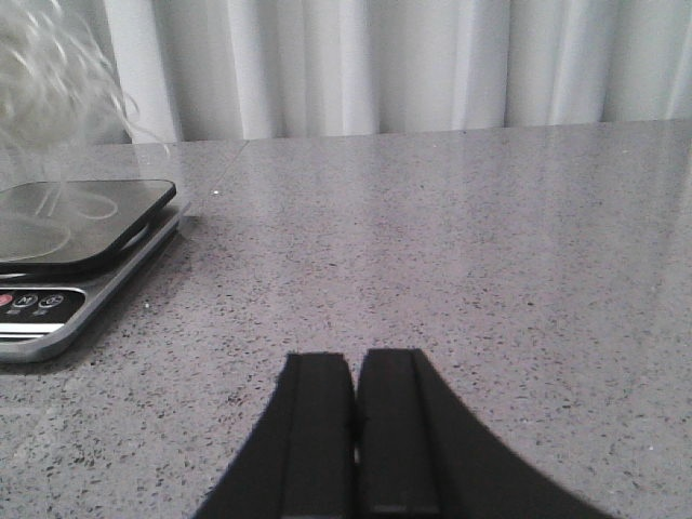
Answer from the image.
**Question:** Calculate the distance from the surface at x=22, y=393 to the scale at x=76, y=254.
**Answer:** 8.4cm.

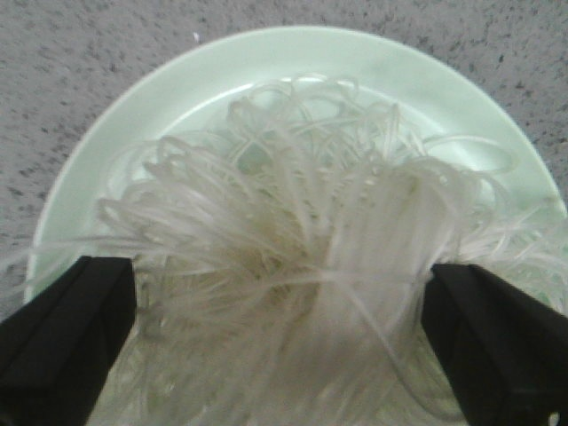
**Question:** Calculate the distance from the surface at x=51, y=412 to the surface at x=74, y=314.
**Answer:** 1.8cm.

